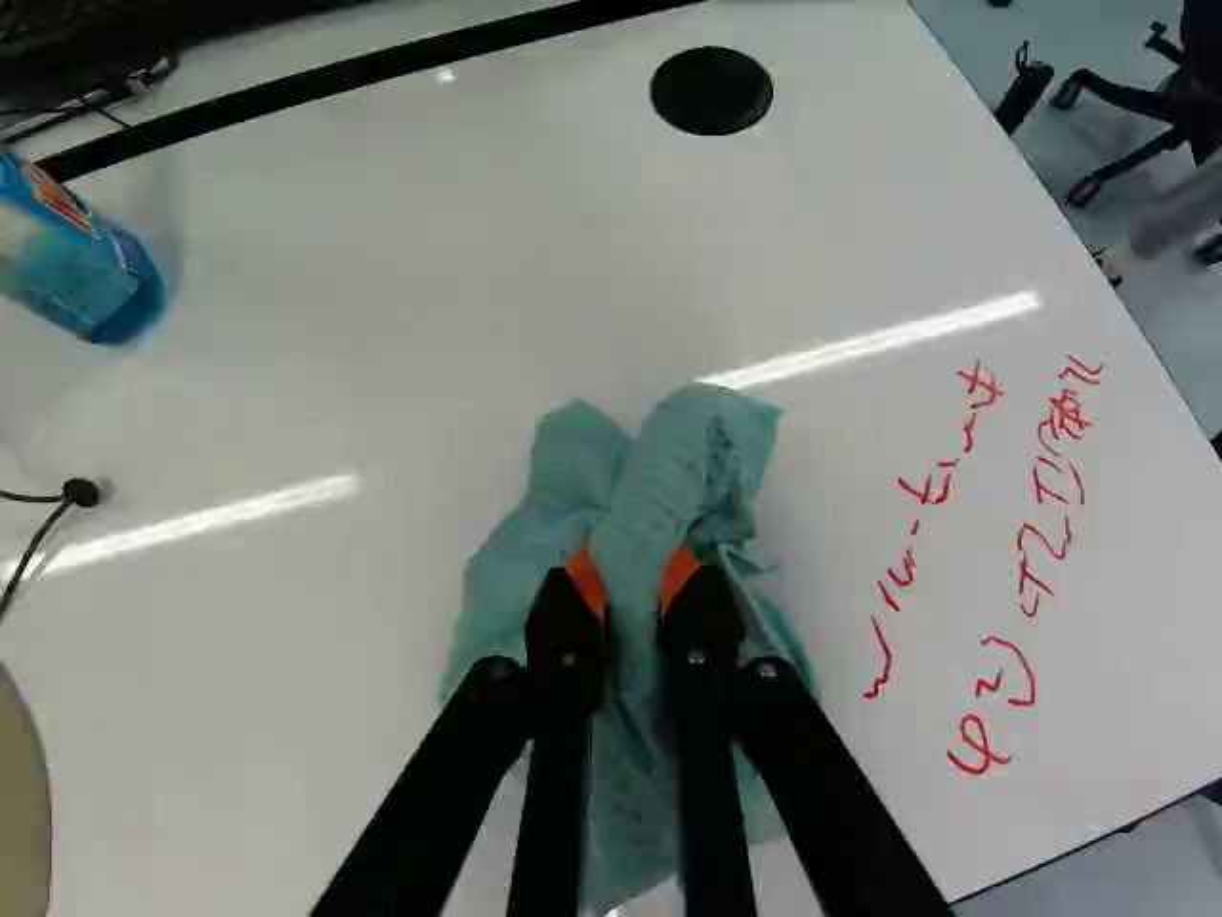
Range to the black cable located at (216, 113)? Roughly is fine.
Roughly 34 centimetres.

